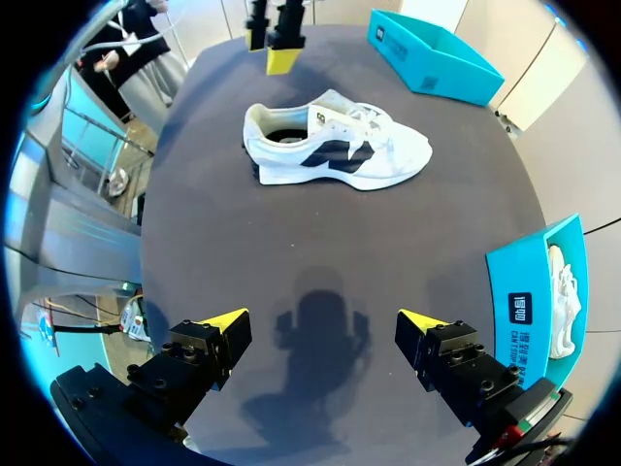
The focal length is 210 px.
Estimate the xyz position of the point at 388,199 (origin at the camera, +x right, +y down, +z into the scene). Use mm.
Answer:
(102, -62, 308)

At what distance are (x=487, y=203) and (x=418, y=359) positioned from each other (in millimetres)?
395

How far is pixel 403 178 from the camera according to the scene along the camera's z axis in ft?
0.973

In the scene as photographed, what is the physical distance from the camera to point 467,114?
0.372 m

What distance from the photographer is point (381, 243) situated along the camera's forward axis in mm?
293

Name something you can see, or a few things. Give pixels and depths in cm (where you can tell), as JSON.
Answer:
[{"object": "shoe", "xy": [336, 148], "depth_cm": 24.3}, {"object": "box", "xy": [532, 302]}]

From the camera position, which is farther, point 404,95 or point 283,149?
point 404,95

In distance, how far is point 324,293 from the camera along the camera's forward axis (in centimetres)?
27.6

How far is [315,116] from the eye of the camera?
224mm

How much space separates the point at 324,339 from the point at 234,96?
534 millimetres

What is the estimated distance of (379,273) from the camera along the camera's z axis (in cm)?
28.3

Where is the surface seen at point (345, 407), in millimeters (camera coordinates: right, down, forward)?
(34, 260, 236)

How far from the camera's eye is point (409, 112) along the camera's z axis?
0.357 m

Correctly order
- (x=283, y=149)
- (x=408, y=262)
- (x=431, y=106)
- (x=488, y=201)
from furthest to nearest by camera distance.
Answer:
(x=431, y=106) > (x=488, y=201) > (x=408, y=262) > (x=283, y=149)

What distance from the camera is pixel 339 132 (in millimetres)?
226

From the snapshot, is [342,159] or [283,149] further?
[342,159]

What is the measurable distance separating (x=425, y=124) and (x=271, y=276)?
0.423 metres

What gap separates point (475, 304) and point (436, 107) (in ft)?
1.464
